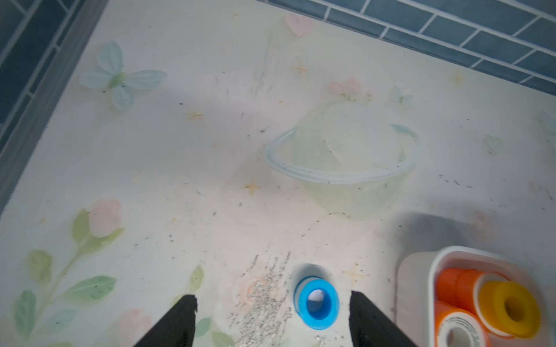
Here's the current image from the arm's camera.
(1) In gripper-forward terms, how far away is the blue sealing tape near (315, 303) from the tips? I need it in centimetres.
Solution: 10.5 cm along the approach axis.
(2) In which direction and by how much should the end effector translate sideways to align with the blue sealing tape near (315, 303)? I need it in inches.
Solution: 2.3 in to the right, roughly.
